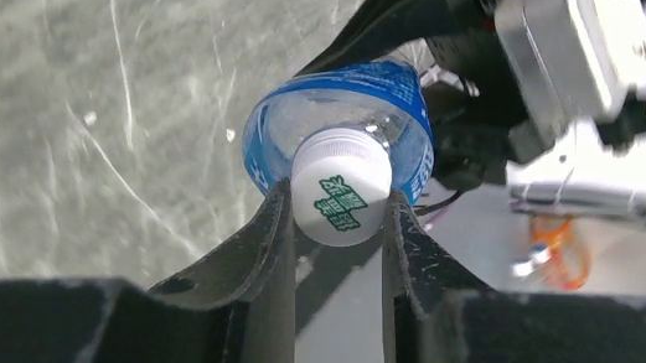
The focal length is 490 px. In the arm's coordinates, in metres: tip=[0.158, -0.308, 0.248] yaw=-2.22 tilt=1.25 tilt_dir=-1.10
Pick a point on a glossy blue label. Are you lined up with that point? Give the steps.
Glossy blue label: at (387, 79)
Spot straight below the gripper: (53, 199)
Offset right in the image: about 0.038 m
Offset up in the image: about 0.046 m
Image right, in the arm's axes = (cos(yaw), sin(yaw)) = (cos(-2.22), sin(-2.22)) = (-0.605, -0.797)
Image up, in the arm's axes = (-sin(yaw), cos(yaw)) = (0.797, -0.605)
Move = offset right * image right + offset up * image up = 0.038 * (-0.605, -0.797) + 0.046 * (0.797, -0.605) = (0.014, -0.058) m
Goal = tip + move = (0.158, -0.308) + (0.014, -0.058) = (0.172, -0.366) m
Distance to move = sqrt(0.014^2 + (-0.058)^2) = 0.060 m
Lined up (within 0.02 m)? 0.060 >= 0.02, so no
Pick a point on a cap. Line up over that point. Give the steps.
Cap: at (340, 183)
Spot straight below the gripper: (53, 199)
Offset right in the image: about -0.007 m, after correcting for the viewing angle (in raw pixels, the point is right of the landing spot)
Offset up in the image: about 0.002 m
Image right, in the arm's axes = (cos(yaw), sin(yaw)) = (cos(-2.22), sin(-2.22)) = (-0.605, -0.797)
Image up, in the arm's axes = (-sin(yaw), cos(yaw)) = (0.797, -0.605)
Move = offset right * image right + offset up * image up = -0.007 * (-0.605, -0.797) + 0.002 * (0.797, -0.605) = (0.006, 0.004) m
Goal = tip + move = (0.158, -0.308) + (0.006, 0.004) = (0.164, -0.304) m
Distance to move = sqrt(0.006^2 + 0.004^2) = 0.007 m
Lined up before the move (within 0.02 m)? 0.007 < 0.02, so yes
